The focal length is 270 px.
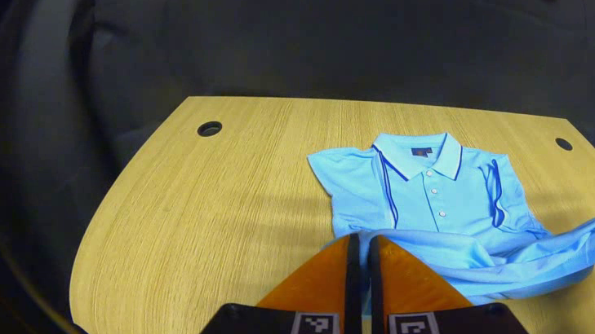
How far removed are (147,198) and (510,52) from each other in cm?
80.8

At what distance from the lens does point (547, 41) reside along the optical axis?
30.8 centimetres

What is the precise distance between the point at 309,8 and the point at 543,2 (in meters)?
0.505

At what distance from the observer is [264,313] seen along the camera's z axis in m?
0.077

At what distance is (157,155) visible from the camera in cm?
50.7

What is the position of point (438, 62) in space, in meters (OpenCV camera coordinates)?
(0.296, -0.257, 0.460)

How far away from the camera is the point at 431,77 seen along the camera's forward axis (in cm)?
49.7

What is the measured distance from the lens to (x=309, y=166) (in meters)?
0.450

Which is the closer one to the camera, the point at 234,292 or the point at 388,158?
the point at 234,292

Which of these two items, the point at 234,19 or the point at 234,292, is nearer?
the point at 234,292

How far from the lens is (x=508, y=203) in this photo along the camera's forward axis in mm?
309

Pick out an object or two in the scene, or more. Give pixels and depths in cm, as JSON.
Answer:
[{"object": "desk", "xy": [210, 216], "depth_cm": 38.4}]

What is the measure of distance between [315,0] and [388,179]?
41.3 cm

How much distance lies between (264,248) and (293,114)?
1.187 ft

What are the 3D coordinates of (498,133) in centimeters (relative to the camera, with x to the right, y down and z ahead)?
(46.2, -8.1, 47.1)

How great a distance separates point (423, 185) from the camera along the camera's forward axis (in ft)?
1.262

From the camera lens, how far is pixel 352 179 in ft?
1.330
